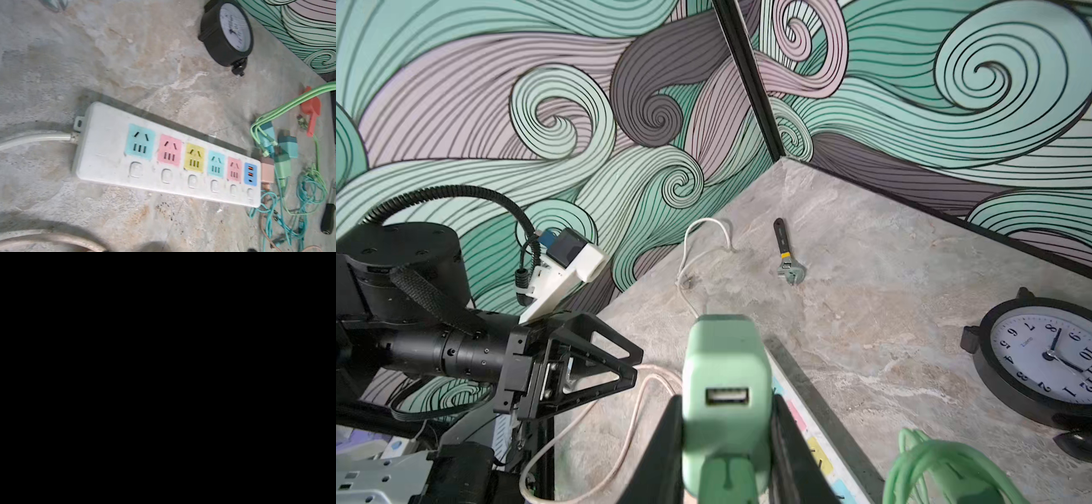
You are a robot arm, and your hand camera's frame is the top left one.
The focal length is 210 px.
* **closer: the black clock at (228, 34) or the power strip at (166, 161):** power strip
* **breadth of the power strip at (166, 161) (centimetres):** 7.6
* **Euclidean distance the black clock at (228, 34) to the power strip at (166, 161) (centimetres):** 25.4
